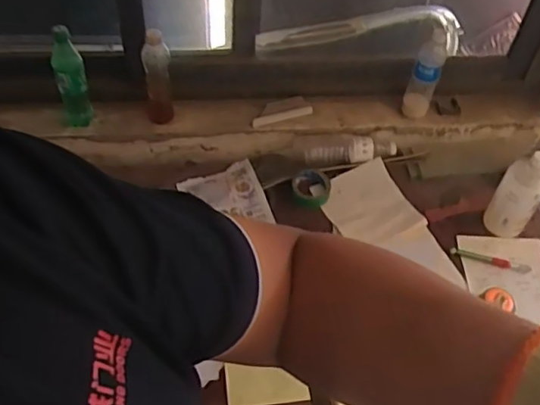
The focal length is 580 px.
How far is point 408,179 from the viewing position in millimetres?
1384

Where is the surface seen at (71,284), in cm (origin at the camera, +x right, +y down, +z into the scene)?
(-7.8, 3.2, 23.1)

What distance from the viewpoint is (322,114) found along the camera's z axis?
1.402 metres

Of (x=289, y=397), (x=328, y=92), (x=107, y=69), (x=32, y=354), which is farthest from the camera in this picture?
(x=328, y=92)

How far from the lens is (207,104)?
1407 mm

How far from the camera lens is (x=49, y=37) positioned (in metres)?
1.475

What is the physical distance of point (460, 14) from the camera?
1.780 meters

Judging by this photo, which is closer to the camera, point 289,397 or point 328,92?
point 289,397

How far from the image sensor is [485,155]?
143.7 centimetres

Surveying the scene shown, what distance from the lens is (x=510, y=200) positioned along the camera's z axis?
1.221 metres

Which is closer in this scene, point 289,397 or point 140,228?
point 140,228

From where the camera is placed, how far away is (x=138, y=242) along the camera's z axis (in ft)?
0.906

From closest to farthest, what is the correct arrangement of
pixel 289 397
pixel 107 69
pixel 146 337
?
pixel 146 337 → pixel 289 397 → pixel 107 69

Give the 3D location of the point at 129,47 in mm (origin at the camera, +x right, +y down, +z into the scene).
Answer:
(-354, -390, 1476)

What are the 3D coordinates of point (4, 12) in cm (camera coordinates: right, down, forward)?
(-66.9, -47.8, 148.3)

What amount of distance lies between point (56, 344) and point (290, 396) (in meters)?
0.880

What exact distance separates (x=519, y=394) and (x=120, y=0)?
1341mm

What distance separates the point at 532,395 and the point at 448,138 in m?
1.293

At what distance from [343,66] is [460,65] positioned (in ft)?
1.044

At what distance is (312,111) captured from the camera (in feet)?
4.616

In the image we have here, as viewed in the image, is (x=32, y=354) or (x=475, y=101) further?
(x=475, y=101)

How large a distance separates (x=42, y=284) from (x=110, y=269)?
0.036 metres

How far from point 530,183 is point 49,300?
3.713ft
